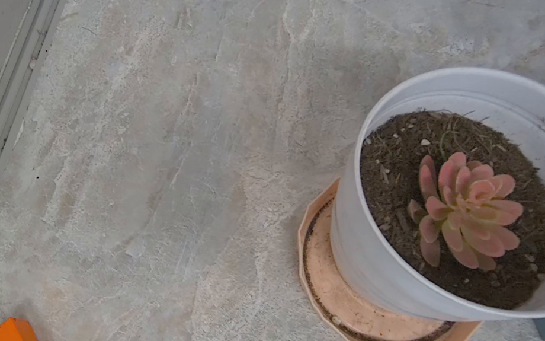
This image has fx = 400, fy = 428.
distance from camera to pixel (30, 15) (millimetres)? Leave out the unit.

428

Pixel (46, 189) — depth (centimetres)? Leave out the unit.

32.4

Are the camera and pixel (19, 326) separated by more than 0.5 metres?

no

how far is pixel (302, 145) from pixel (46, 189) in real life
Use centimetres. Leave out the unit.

23.5

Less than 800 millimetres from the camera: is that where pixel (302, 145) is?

yes

